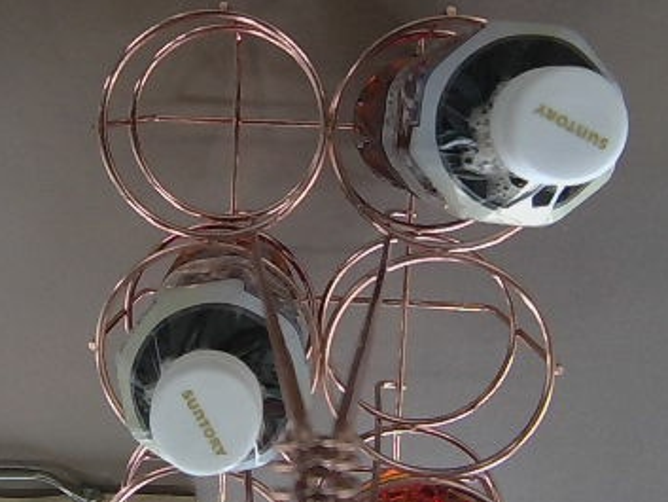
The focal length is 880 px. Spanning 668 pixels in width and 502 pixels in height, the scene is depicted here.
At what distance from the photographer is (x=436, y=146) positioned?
0.26m

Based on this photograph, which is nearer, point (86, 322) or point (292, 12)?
point (292, 12)

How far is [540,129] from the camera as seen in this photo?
0.24 meters

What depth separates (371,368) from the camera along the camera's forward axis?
1.675 ft

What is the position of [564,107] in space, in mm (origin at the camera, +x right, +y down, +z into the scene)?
(61, -39, 241)

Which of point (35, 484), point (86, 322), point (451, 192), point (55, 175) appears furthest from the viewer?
point (35, 484)

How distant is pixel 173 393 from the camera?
247 millimetres

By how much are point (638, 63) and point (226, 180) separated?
8.38 inches

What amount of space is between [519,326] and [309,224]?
0.13 metres

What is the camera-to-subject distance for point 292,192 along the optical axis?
1.473 feet

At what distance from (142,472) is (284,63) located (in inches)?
10.66

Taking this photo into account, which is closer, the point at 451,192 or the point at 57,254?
the point at 451,192

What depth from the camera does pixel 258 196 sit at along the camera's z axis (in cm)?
46.8

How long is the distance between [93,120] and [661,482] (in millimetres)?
383

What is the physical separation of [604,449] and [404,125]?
12.29 inches

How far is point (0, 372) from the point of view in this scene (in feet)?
1.68

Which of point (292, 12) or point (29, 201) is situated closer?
point (292, 12)

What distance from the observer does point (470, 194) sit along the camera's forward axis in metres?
0.26

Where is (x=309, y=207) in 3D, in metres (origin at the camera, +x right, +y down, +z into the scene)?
(-0.013, -0.023, 0.471)

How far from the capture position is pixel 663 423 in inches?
20.60

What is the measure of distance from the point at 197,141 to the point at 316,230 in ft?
0.26

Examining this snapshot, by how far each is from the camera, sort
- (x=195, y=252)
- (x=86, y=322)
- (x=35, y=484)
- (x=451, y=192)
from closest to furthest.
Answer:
(x=451, y=192)
(x=195, y=252)
(x=86, y=322)
(x=35, y=484)

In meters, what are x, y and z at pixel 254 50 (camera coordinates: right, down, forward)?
(-0.040, -0.101, 0.438)
